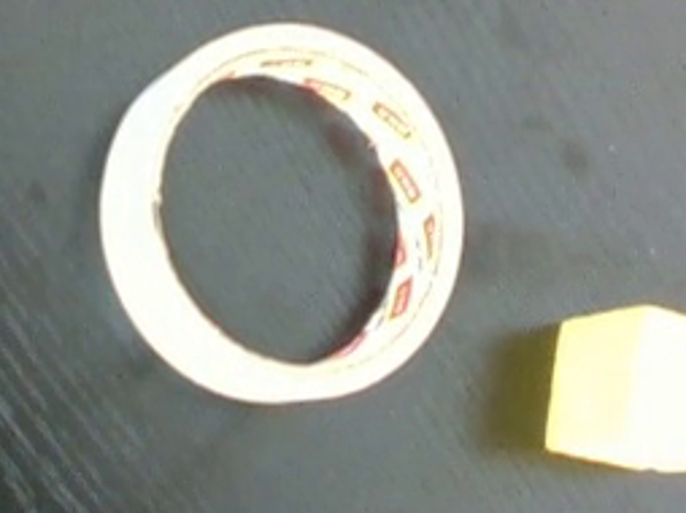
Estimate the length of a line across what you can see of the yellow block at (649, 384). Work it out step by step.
Actual size ≈ 4.5 cm
Edge pixels: (639, 469), (659, 309)
Size in the image = √((659 − 639)² + (469 − 309)²) = 161 px
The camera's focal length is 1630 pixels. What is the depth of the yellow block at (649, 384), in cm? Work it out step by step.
Distance = focal length × actual size / size in the image = 1630 × 4.5 / 161 = 45.6 cm
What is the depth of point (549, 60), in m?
0.49
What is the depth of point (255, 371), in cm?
42.6
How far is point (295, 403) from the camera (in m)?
0.45
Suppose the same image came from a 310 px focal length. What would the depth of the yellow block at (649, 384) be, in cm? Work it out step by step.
Distance = focal length × actual size / size in the image = 310 × 4.5 / 161 = 8.7 cm
